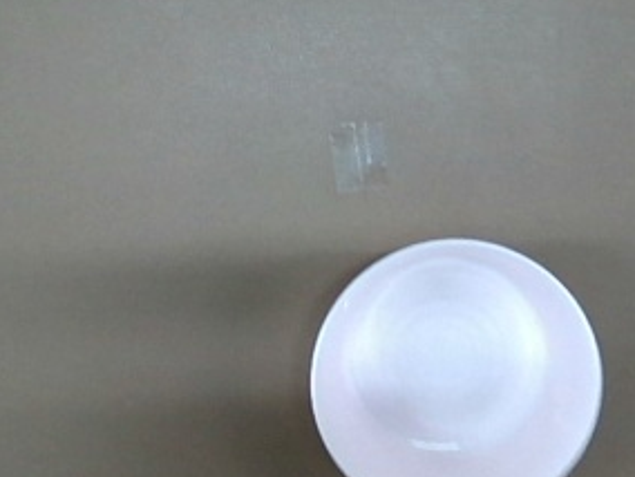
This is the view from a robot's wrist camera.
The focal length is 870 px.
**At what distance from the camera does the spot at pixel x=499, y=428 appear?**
I'd estimate 39.9 cm.

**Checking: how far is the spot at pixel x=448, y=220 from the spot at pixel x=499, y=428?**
I'd say 9.9 cm.

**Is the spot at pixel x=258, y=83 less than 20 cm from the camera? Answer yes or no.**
No.

